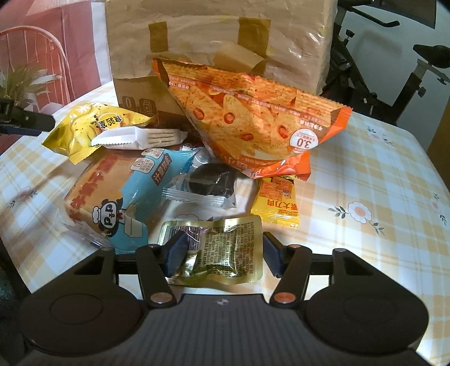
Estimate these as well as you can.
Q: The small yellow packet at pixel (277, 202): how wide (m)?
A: Approx. 0.038m.
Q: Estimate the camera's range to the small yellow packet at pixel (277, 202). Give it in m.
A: Approx. 0.181m.
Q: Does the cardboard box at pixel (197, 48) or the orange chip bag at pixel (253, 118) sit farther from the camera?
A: The cardboard box.
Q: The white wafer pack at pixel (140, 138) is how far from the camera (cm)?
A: Approx. 17.0cm.
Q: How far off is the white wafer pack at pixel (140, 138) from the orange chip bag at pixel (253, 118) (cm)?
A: Approx. 10.1cm.
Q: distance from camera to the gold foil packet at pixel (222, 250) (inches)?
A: Approx. 4.9in.
